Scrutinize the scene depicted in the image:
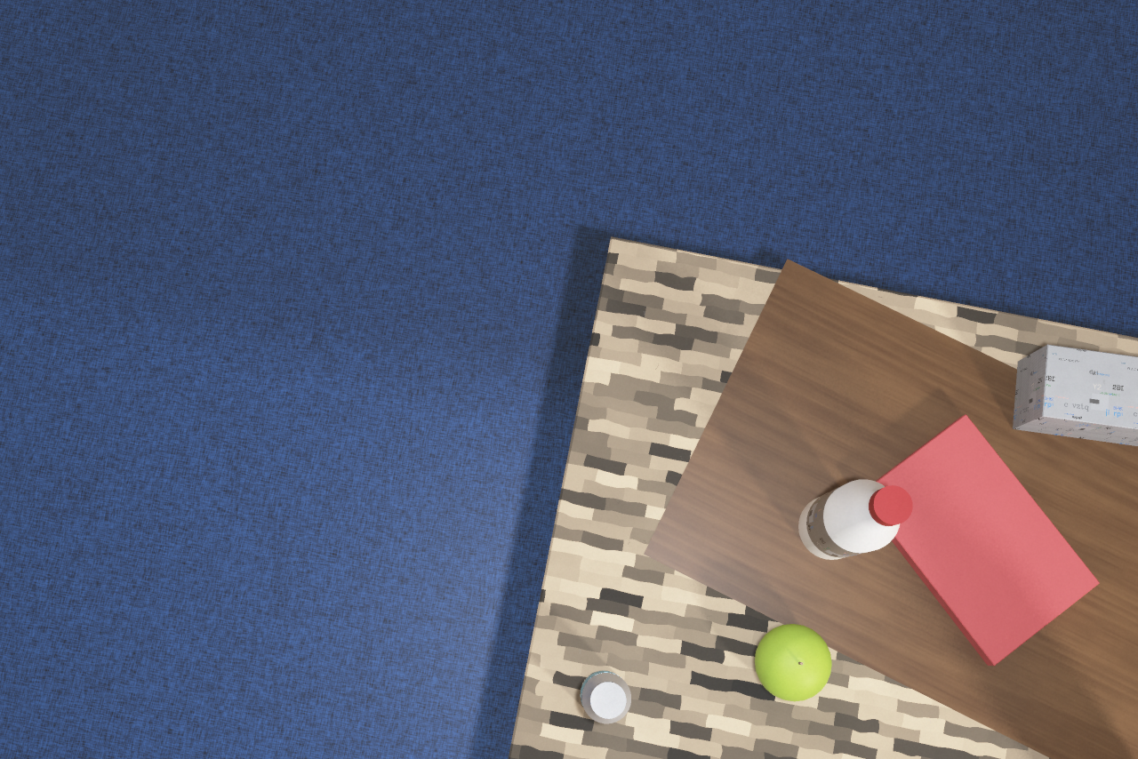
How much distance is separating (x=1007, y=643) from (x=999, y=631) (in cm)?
1.2

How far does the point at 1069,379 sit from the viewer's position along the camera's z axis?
119.1 cm

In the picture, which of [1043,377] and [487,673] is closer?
[1043,377]

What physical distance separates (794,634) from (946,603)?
152 mm

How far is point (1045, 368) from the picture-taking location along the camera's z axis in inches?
47.05

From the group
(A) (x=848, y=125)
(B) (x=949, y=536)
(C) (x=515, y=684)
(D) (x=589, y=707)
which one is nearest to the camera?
(D) (x=589, y=707)

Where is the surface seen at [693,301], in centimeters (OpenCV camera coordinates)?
(12.0, -7.5, 128.1)

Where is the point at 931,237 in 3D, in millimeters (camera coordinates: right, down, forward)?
(537, -210, 1969)

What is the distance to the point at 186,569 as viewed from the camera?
1864 mm

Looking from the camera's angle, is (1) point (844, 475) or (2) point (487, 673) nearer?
(1) point (844, 475)

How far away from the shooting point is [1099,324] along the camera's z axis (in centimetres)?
194.8

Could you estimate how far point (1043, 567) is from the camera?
1.217 meters

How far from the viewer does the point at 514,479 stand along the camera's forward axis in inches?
74.57

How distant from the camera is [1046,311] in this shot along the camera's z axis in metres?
1.951

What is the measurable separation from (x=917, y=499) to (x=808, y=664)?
191 millimetres

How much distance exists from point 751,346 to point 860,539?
257 millimetres

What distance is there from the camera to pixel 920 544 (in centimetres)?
122.0
